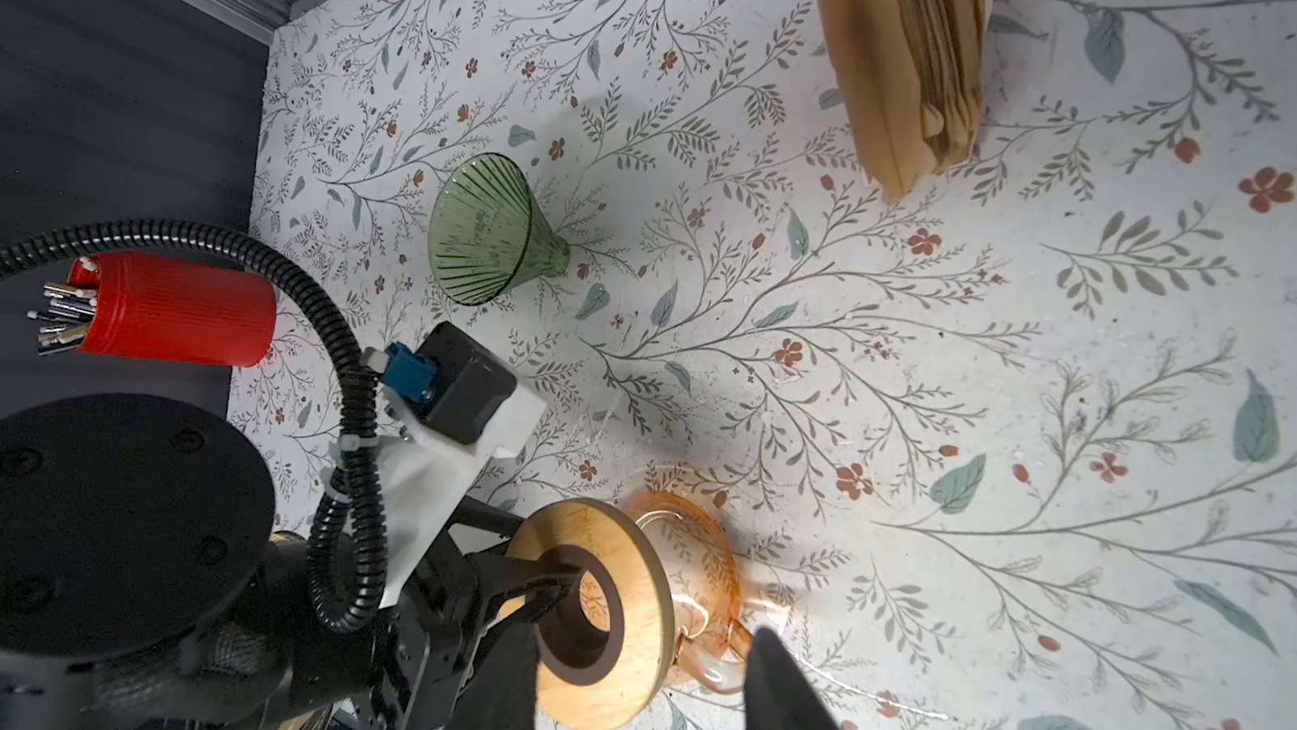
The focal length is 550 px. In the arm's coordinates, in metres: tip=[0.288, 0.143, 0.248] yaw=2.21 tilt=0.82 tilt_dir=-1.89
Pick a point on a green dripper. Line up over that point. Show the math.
Green dripper: pixel (498, 246)
Going straight down, the gripper lands at: (864, 514)
Gap right in the image ≈ -0.240 m
Gap up in the image ≈ 0.172 m
Image right, in the arm's axes = (cos(yaw), sin(yaw)) = (cos(2.21), sin(2.21)) = (-0.597, 0.803)
Image up, in the arm's axes = (-sin(yaw), cos(yaw)) = (-0.803, -0.597)
Move = gap right × image right + gap up × image up = -0.240 × (-0.597, 0.803) + 0.172 × (-0.803, -0.597) = (0.005, -0.295) m
Goal = tip + move = (0.288, 0.143) + (0.005, -0.295) = (0.293, -0.152) m
Length of the move = √(0.005² + (-0.295)²) = 0.295 m
Lined up before moving (within 0.02 m)? 0.295 ≥ 0.02, so no
